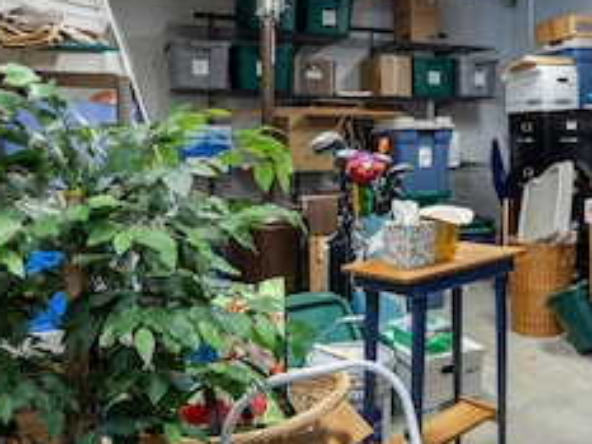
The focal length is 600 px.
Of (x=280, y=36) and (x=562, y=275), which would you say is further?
(x=280, y=36)

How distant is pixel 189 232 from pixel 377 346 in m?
1.02

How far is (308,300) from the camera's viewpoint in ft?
8.69

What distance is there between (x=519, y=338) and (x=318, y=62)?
2680mm

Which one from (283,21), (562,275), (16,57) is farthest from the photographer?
(283,21)

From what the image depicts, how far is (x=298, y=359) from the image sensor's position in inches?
52.8

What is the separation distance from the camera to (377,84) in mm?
5109

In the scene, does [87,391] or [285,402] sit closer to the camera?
[87,391]

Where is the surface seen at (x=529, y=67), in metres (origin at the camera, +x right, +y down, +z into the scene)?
(1.83, -1.21, 4.27)

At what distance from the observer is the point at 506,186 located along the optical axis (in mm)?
4951

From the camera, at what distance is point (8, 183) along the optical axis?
127 centimetres

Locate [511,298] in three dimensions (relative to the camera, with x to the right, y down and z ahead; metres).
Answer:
(1.47, 0.51, 3.86)

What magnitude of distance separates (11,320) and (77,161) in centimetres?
30

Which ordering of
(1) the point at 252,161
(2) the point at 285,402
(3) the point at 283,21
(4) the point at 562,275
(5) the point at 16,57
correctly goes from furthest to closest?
(3) the point at 283,21 → (4) the point at 562,275 → (5) the point at 16,57 → (2) the point at 285,402 → (1) the point at 252,161

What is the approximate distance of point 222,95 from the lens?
5.15 m

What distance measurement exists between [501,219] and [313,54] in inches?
88.1

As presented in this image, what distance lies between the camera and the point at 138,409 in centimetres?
132

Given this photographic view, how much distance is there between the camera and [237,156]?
1.41m

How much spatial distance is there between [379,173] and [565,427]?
135 centimetres

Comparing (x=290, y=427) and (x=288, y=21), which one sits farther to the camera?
(x=288, y=21)

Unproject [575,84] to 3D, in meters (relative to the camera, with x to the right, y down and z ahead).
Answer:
(2.12, -1.04, 4.07)

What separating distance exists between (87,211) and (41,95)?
23cm

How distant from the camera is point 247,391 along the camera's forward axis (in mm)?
1330
